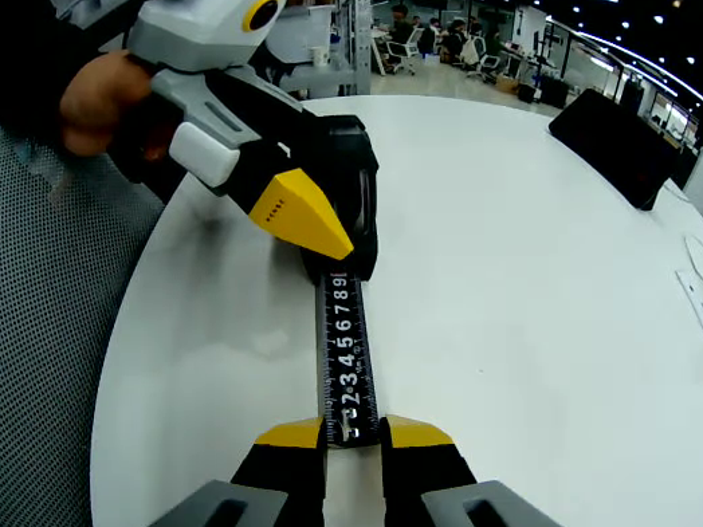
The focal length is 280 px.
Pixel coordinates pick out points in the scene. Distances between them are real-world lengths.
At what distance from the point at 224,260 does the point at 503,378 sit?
19.5cm

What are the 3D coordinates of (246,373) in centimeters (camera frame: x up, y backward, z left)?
(-5.8, -13.6, 5.6)

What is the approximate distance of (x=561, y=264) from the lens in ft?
0.59

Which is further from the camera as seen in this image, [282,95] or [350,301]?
[282,95]

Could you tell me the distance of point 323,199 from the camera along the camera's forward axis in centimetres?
13.1

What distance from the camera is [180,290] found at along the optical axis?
0.574 ft

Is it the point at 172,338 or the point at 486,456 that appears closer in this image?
the point at 486,456

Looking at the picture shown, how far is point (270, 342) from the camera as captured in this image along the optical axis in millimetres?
149

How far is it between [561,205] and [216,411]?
33.8 centimetres

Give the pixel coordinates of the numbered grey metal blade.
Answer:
[346, 345]

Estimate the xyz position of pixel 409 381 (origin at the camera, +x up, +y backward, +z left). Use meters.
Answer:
(-0.059, -0.132, -0.030)

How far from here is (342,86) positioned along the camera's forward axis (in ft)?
2.75

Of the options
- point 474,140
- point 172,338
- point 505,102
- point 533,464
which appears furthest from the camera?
point 505,102

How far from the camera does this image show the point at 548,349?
0.14 meters

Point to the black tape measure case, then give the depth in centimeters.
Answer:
(341, 184), 13.9 centimeters

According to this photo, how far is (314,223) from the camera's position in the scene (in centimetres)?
12.7

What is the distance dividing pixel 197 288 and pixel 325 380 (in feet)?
0.38

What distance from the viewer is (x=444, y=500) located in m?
0.05

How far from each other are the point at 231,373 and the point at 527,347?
0.557 feet
